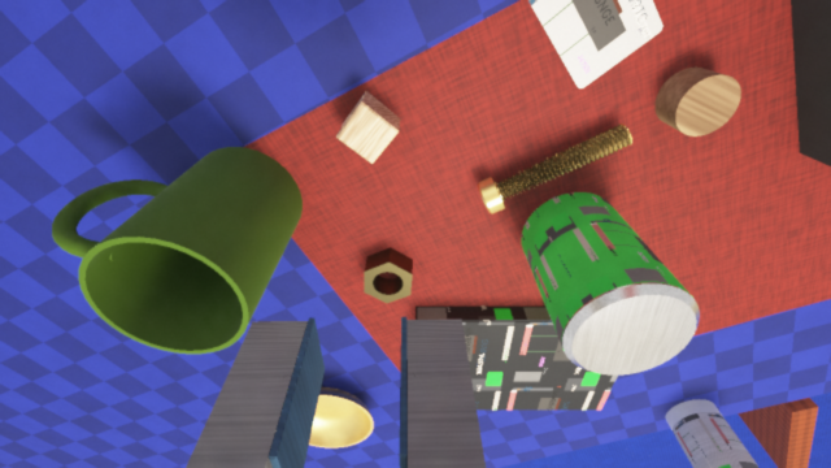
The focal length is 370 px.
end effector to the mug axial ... 3.8 in
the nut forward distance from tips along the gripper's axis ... 6.9 in
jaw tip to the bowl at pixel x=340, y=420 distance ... 15.9 in
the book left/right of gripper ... Right
